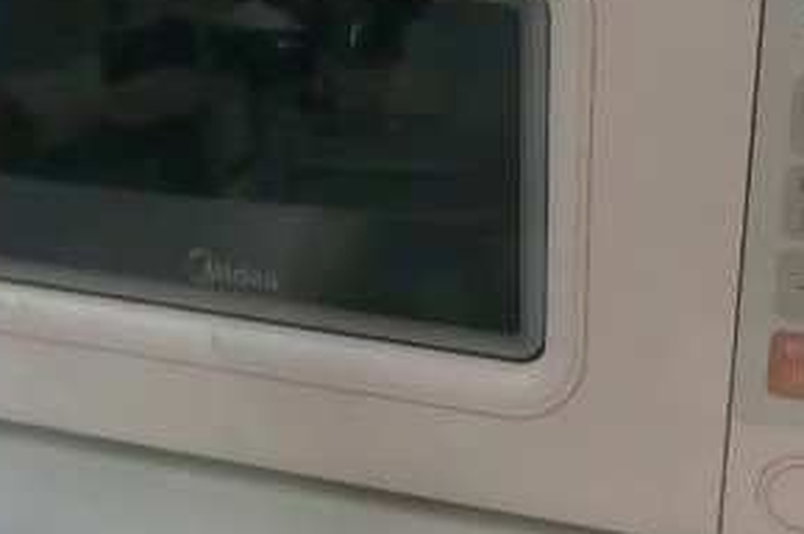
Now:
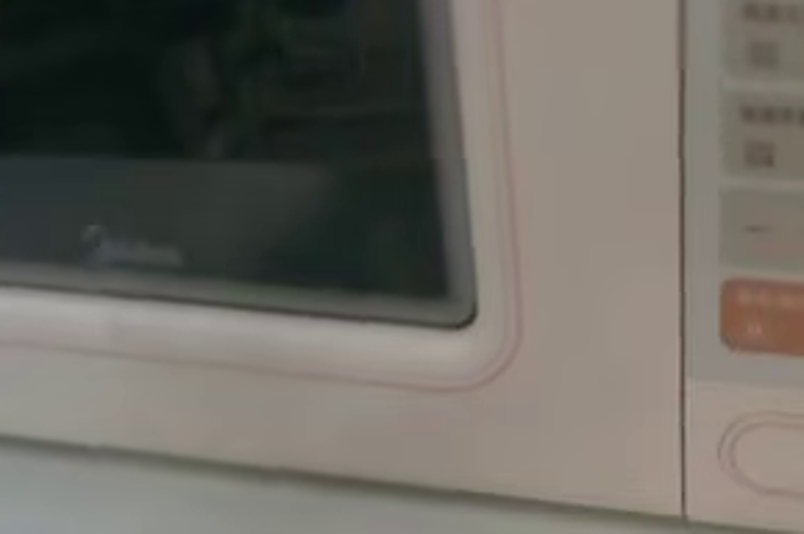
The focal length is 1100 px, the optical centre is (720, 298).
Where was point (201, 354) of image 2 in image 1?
[288, 372]
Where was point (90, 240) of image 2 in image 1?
[198, 261]
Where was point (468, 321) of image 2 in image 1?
[535, 355]
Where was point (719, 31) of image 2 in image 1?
[787, 112]
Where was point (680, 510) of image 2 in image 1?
out of view
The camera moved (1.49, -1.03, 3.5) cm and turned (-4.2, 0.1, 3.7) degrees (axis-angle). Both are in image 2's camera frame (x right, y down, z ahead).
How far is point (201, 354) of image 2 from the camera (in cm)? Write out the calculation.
Match in image 1: (288, 372)
Lens distortion: small
Corrected for the turn = (288, 372) rotated by (4.2, -0.1, -3.7) degrees = (290, 319)
Shift in x = 290 - 201 = 89 px
Pixels from centre = 290 - 720 = -430 px
Depth = (focal length * move right - pixels from centre * move ahead) / shift = (1100 * 1.49 - (-430) * 3.5) / 89 = (1639 - (-1505)) / 89 = 3144 / 89 = 35.3 cm
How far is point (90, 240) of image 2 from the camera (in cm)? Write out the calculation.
Match in image 1: (198, 261)
Lens distortion: small
Corrected for the turn = (198, 261) rotated by (4.2, -0.1, -3.7) degrees = (190, 214)
Shift in x = 190 - 90 = 100 px
Pixels from centre = 190 - 720 = -530 px
Depth = (focal length * move right - pixels from centre * move ahead) / shift = (1100 * 1.49 - (-530) * 3.5) / 100 = (1639 - (-1855)) / 100 = 3494 / 100 = 34.9 cm
